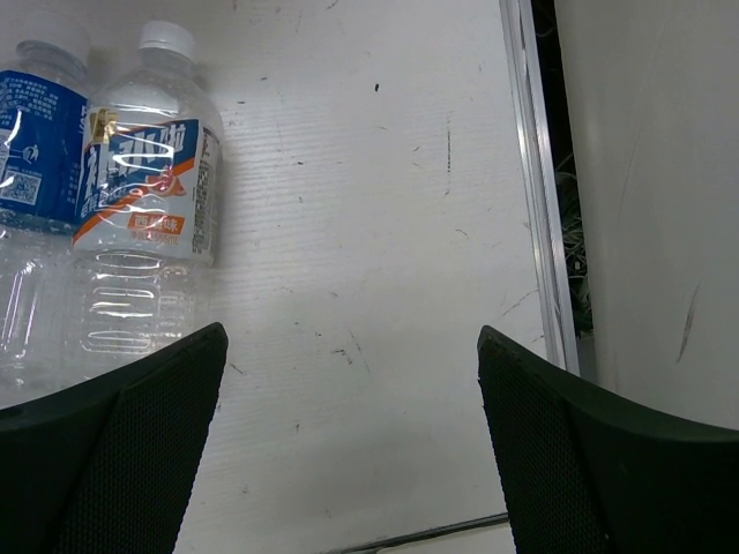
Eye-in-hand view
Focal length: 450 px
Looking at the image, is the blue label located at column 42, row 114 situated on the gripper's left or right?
left
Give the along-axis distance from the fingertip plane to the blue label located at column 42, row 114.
0.122 metres
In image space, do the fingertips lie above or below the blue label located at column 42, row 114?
below
